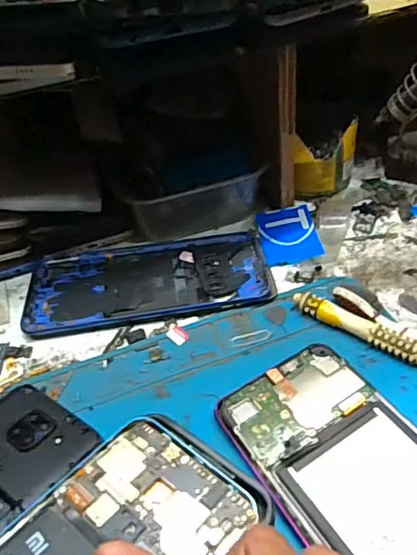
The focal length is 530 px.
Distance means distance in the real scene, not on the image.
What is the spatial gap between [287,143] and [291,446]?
8.34 inches

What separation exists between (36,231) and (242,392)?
0.19 m

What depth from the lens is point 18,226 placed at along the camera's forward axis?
0.37 meters

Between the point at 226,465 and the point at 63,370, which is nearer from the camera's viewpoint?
the point at 226,465

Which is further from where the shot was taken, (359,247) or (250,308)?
(359,247)

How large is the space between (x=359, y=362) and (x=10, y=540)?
192 mm

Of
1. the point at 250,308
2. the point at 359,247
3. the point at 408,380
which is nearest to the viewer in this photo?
the point at 408,380

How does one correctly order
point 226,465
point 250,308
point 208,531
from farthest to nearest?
point 250,308 > point 226,465 > point 208,531

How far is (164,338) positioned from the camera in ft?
1.07

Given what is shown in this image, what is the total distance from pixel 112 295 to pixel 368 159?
0.858ft

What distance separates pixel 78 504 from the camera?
216 millimetres

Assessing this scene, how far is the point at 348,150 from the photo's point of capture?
39.9 centimetres

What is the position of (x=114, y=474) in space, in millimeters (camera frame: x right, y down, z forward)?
(-39, 81, 225)

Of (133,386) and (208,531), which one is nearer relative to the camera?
(208,531)

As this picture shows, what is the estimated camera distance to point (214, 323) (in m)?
0.33

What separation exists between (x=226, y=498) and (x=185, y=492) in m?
0.02

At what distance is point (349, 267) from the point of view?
0.36 meters

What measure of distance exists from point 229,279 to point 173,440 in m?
0.14

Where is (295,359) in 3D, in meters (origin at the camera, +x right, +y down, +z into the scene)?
(0.048, 0.045, 0.290)

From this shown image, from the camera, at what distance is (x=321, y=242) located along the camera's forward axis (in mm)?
373

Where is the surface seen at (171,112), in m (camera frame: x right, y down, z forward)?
(-0.027, -0.121, 0.379)

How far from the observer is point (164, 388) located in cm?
29.9

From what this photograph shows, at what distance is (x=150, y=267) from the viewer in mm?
373
